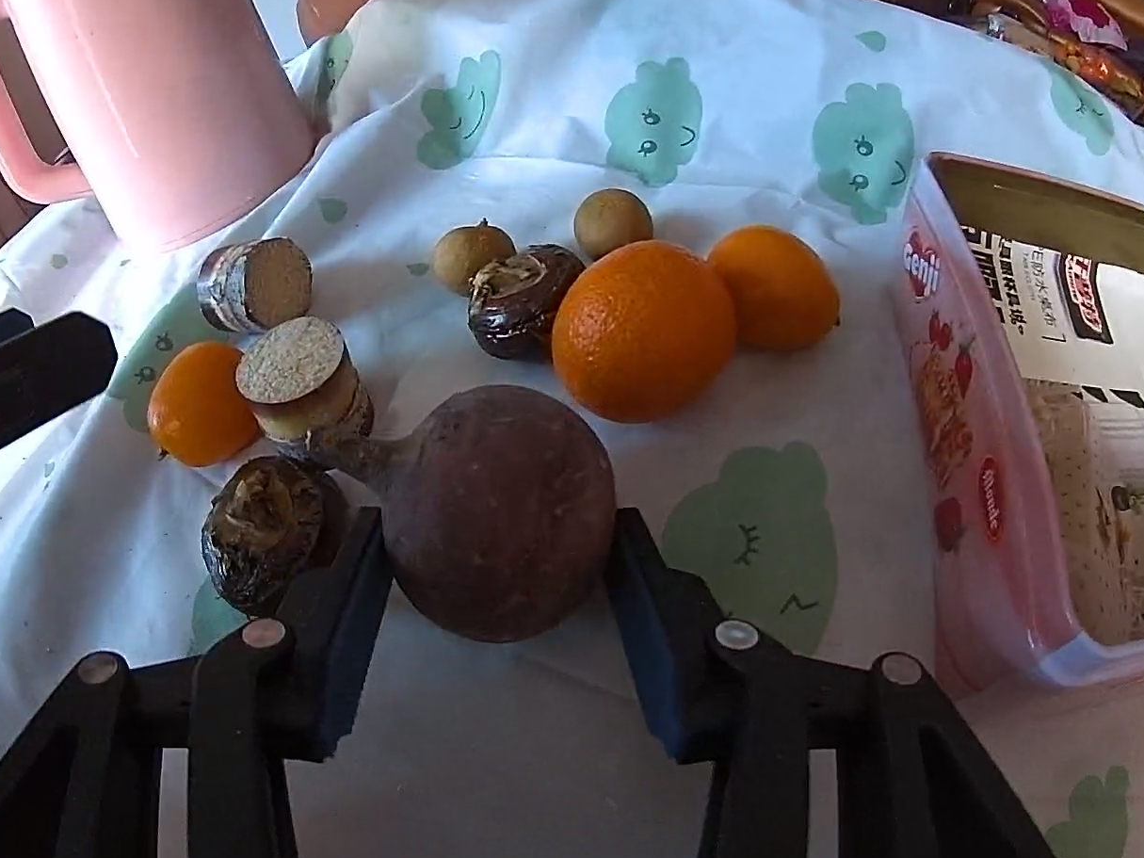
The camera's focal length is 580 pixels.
- For a two-finger grasp, how wide is the brown fruit located at (x=500, y=512)? Give it in cm. Digits only. (Use 'missing' if it's out of view.)
= 4
- How far does the big orange lie from the point of view of this shot? Give it in cm. Digits only. (Use 'missing' if it's out of view.)
= 12
- depth of the open pink box
Give it in cm. Digits only. (Use 'missing' if it's out of view.)
= 11
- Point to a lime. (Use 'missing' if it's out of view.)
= missing
- Locate a pink kettle with one point. (Use 'missing' if it's out of view.)
= (x=150, y=46)
